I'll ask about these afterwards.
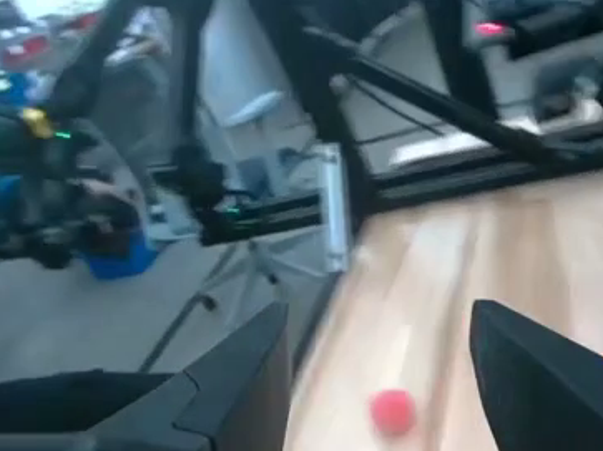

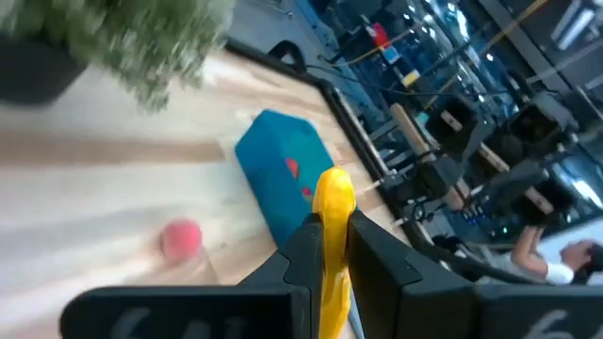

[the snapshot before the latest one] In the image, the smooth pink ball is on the right.
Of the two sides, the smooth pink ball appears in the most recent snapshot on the left.
